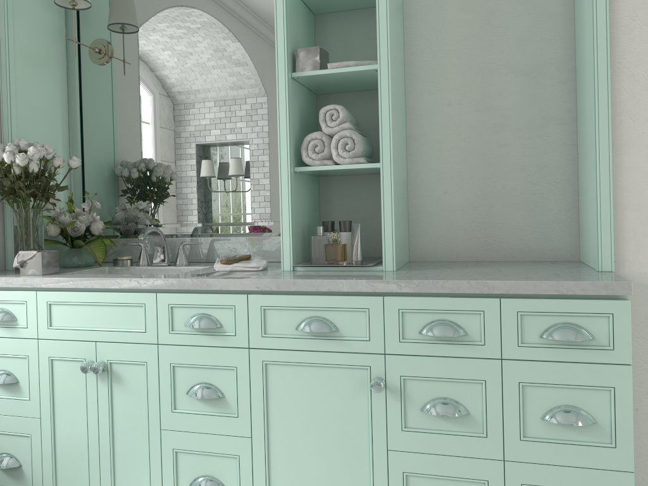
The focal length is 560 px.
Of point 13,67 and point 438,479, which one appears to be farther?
point 13,67

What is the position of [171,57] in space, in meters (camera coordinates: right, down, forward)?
(-0.84, -0.88, 3.06)

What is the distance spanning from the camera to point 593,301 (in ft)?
6.06

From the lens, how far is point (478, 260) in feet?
8.67

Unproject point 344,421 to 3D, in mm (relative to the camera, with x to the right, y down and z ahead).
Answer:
(77, 753, 2094)

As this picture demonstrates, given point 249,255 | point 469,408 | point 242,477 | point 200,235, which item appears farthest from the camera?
point 200,235

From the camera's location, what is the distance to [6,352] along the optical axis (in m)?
2.51

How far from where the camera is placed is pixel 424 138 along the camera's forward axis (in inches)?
106

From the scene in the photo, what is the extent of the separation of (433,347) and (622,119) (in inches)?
43.3

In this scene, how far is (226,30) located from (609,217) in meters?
2.07

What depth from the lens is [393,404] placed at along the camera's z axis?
2035mm

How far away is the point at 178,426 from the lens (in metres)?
2.28

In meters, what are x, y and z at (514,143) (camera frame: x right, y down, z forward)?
(0.88, -0.35, 2.59)

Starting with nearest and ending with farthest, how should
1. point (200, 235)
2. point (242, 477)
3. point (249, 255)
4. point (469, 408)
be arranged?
point (469, 408) < point (242, 477) < point (249, 255) < point (200, 235)

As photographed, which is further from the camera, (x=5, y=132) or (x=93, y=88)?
(x=93, y=88)

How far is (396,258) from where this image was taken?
2336 mm

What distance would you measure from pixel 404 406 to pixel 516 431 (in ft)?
1.27

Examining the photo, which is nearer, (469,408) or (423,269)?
(469,408)

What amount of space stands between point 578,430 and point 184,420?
4.83 ft

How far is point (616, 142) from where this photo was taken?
209 centimetres

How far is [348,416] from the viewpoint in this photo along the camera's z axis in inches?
82.3

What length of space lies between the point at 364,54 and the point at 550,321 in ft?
5.13

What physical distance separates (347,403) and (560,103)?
1.62 meters
